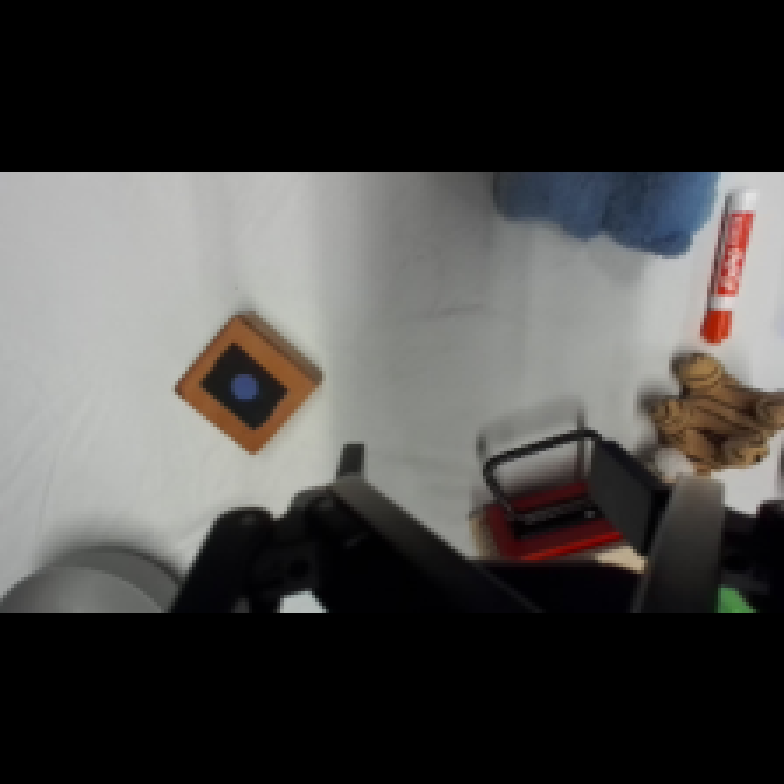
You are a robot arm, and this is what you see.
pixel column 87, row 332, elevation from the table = 0 centimeters
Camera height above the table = 39 centimeters
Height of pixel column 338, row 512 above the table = 30 centimeters
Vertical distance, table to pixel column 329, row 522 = 30 centimeters
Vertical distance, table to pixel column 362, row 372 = 0 centimeters
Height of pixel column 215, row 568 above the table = 31 centimeters
